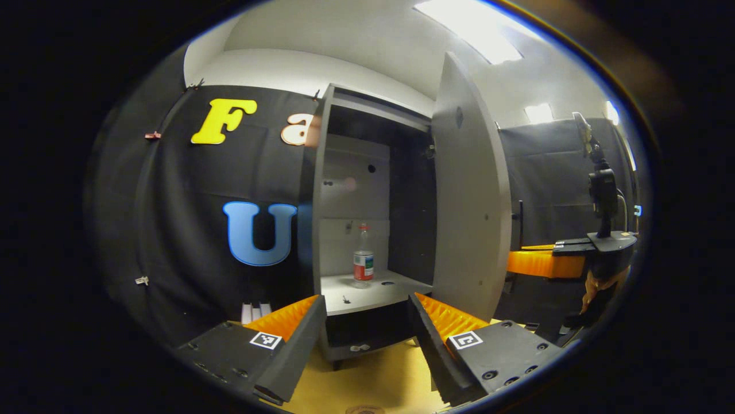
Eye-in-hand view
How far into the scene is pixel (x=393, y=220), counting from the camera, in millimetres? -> About 755 millimetres.
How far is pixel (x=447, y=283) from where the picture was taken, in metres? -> Estimated at 0.448 metres.
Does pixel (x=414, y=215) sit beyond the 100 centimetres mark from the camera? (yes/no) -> No.
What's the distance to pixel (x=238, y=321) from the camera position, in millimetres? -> Depth: 540 millimetres.
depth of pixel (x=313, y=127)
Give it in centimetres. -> Roughly 49.8 centimetres.
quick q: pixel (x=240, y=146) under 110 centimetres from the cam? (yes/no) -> Yes.
